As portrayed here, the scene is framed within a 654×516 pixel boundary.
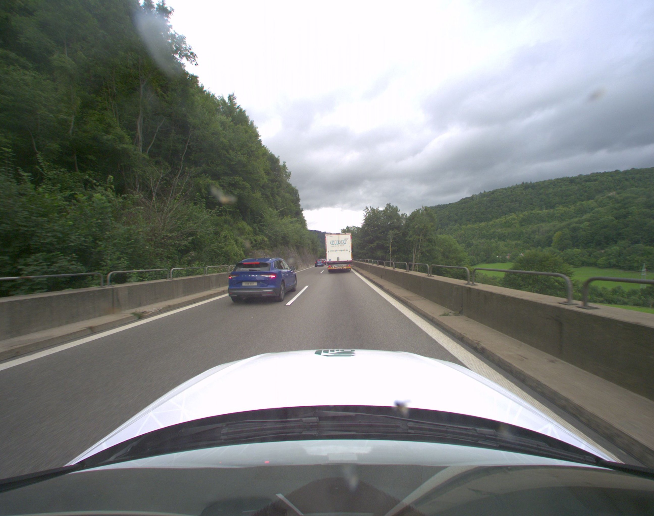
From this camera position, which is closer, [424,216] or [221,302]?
[221,302]

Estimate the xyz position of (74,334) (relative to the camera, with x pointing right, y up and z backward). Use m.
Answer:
(-5.18, -1.55, -4.94)

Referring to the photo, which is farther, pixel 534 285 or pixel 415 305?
pixel 534 285

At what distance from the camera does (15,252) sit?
8.27m

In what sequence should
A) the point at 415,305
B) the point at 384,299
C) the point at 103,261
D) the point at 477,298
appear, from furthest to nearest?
1. the point at 103,261
2. the point at 384,299
3. the point at 415,305
4. the point at 477,298

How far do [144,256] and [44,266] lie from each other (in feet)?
15.7

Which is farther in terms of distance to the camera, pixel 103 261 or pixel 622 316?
pixel 103 261

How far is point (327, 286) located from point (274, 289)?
548cm

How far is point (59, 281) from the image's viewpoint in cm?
905

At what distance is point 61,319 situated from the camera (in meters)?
5.33

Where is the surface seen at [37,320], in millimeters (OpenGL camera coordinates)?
(-5844, -1252, -4862)

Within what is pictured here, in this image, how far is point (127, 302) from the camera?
276 inches

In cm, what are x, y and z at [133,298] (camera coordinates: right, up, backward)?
(-580, -122, -718)

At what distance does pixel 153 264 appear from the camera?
1262cm

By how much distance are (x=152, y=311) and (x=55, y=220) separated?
229 inches

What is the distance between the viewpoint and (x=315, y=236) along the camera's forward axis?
7840 cm

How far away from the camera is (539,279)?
210 ft

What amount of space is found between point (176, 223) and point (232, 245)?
688cm

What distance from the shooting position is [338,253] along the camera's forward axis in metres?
23.3

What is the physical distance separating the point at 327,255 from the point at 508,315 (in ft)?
64.3

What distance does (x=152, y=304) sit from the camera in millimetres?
7681

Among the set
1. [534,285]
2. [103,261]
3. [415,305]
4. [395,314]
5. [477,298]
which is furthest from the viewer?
[534,285]

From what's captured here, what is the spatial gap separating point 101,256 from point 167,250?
383 centimetres
